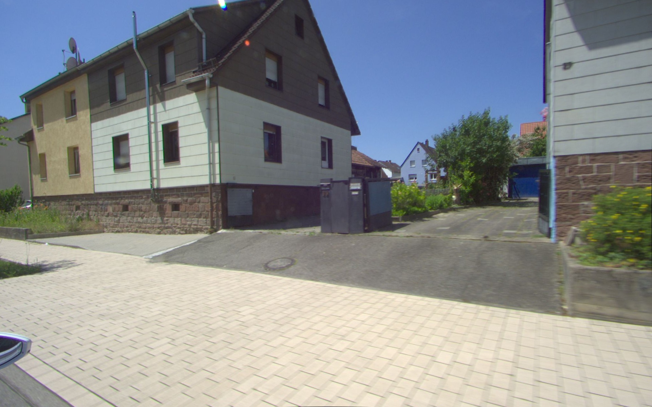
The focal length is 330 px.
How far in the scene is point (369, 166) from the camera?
30.3 m

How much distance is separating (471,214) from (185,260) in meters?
9.63

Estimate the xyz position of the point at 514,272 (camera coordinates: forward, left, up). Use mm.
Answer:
(5351, -3013, -968)

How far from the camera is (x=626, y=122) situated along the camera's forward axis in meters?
5.65

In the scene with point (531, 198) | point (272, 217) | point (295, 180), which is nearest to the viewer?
point (272, 217)

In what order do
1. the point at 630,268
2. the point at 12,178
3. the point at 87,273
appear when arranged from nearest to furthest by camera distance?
the point at 630,268 → the point at 87,273 → the point at 12,178

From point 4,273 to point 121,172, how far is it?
830 centimetres

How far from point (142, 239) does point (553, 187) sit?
12.5m

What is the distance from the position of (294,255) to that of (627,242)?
563 cm

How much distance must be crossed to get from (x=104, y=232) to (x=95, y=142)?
4.19 meters

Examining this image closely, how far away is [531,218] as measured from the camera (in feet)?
32.9

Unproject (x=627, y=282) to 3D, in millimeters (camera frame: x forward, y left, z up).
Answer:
(3651, -3291, -767)

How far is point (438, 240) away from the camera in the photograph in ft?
23.6

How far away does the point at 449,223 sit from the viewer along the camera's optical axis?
9.61 m

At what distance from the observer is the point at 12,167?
27.7m

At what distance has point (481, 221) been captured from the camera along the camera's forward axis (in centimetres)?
987

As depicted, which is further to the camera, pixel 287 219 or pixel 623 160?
pixel 287 219

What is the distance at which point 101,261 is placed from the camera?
8498mm

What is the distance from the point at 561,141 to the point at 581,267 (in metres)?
3.12

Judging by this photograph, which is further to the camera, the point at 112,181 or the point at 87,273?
the point at 112,181

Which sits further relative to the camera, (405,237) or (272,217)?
(272,217)

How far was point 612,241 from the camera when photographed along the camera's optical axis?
4.12 metres

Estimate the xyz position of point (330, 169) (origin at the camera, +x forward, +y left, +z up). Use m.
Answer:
(16.85, -0.24, 1.95)
